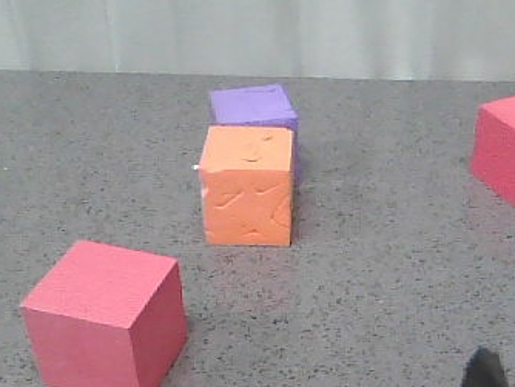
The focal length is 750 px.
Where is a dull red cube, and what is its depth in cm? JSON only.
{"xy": [105, 316], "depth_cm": 38.0}
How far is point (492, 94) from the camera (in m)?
0.739
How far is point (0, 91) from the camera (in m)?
0.718
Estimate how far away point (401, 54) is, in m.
0.749
